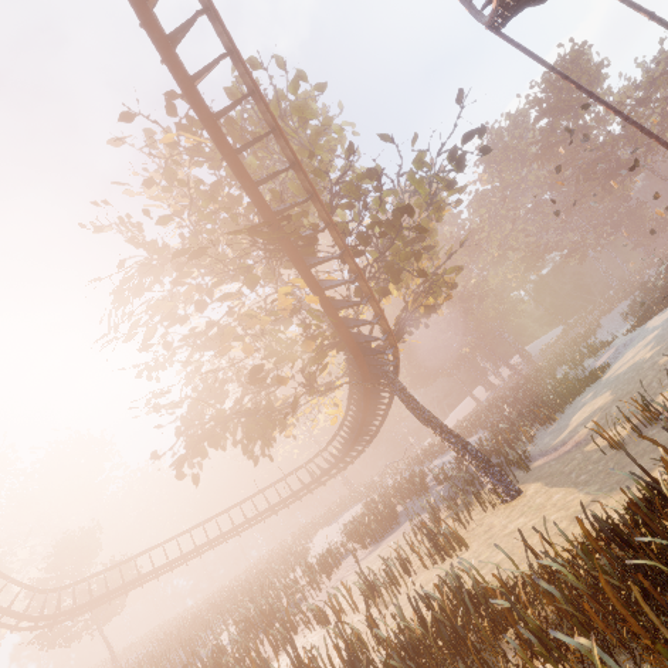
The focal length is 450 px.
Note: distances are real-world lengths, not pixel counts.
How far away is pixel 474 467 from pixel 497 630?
8.41 metres

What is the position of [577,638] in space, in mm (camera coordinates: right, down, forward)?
(3034, 3790, 5456)

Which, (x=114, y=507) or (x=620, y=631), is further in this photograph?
(x=114, y=507)

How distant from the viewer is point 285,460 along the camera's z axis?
74.9 m

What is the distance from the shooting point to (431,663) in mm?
8448

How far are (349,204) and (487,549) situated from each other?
10.8 m

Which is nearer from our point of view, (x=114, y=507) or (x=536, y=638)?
(x=536, y=638)

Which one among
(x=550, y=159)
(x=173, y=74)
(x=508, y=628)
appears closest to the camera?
(x=508, y=628)

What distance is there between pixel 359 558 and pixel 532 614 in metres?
14.5

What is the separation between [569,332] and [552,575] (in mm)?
77426

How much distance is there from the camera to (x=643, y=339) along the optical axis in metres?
24.0

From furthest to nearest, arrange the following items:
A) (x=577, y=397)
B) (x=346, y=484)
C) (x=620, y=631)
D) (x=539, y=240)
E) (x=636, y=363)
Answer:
(x=539, y=240) > (x=346, y=484) > (x=577, y=397) > (x=636, y=363) > (x=620, y=631)

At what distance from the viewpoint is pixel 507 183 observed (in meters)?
76.1

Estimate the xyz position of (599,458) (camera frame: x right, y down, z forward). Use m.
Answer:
(8.22, 3.88, 13.68)

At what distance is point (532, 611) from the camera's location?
771 centimetres

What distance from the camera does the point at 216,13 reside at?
405 inches

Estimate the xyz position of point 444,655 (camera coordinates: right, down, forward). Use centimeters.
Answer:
(215, 622, 856)

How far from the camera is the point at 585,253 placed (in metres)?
77.0

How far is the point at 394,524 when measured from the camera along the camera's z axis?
22942mm

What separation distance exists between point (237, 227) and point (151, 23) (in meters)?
8.11

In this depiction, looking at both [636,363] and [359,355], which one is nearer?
[359,355]

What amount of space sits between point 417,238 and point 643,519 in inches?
469

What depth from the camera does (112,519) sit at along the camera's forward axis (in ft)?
216
